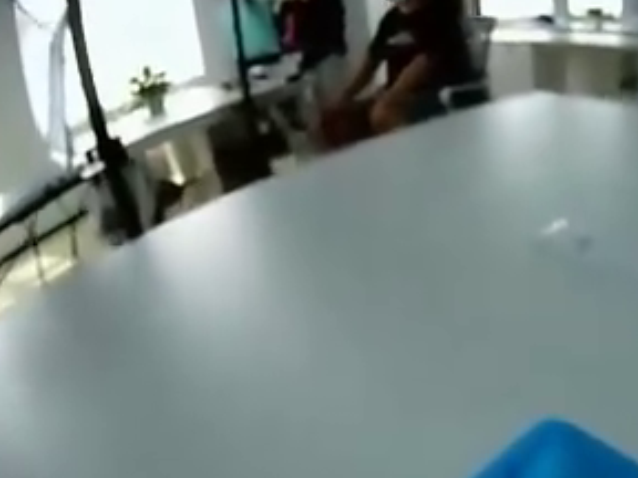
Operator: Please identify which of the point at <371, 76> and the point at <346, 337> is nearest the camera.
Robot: the point at <346, 337>
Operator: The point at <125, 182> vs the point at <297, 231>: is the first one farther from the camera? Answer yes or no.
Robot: yes
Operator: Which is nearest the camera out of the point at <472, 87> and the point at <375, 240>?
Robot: the point at <375, 240>
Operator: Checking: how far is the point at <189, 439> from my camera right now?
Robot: roughly 27.8 centimetres
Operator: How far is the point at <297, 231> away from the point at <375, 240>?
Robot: roughly 10.1 centimetres
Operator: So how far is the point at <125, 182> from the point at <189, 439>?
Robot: roughly 66.4 centimetres
